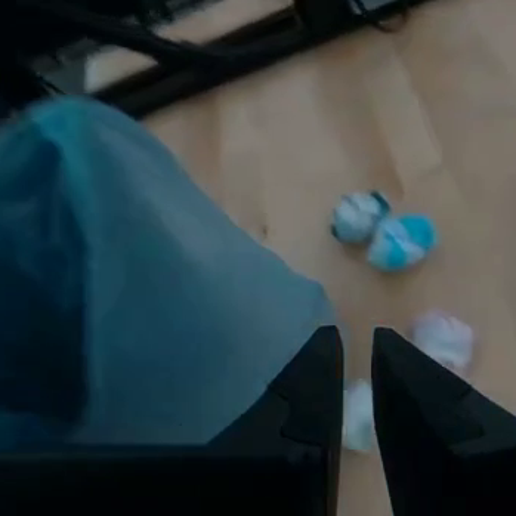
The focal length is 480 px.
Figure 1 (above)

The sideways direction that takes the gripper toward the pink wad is right.
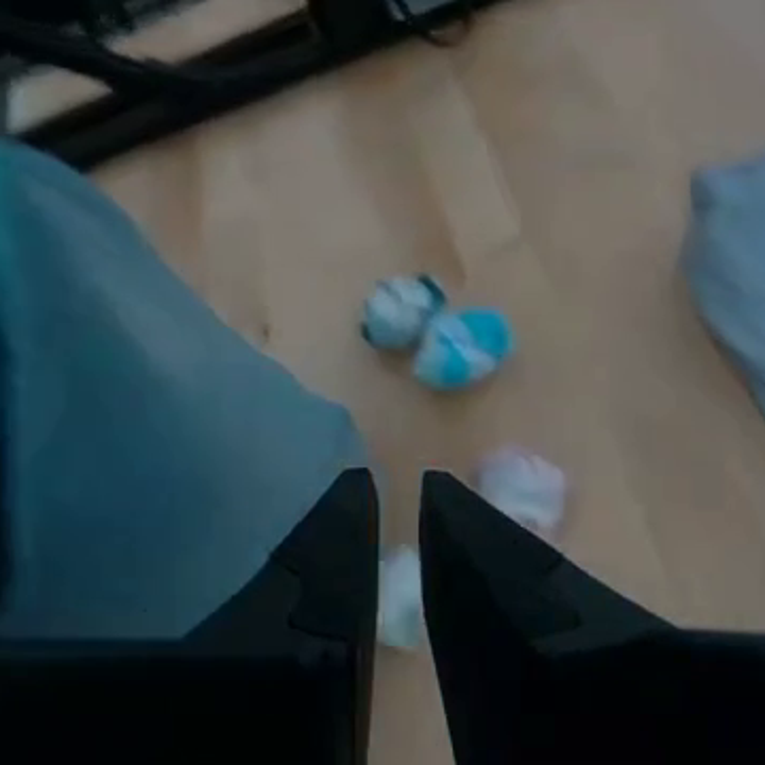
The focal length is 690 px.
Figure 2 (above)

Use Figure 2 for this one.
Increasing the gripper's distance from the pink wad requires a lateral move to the left.
